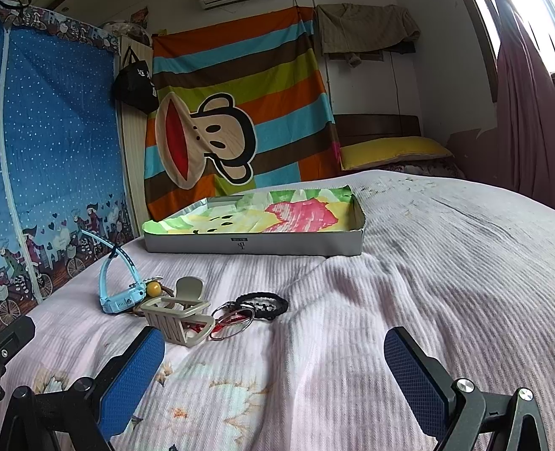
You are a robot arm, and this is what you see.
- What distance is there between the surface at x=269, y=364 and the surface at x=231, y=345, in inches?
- I'd say 1.4 inches.
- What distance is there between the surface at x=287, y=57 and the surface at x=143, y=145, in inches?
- I'd say 46.5 inches.
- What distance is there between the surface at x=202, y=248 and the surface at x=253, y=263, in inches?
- I'd say 3.5 inches.
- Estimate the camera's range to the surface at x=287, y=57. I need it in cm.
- Its depth is about 163.2 centimetres.
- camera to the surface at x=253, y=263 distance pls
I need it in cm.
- Estimated at 33.5 centimetres.
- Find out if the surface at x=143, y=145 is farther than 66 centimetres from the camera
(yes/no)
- Yes
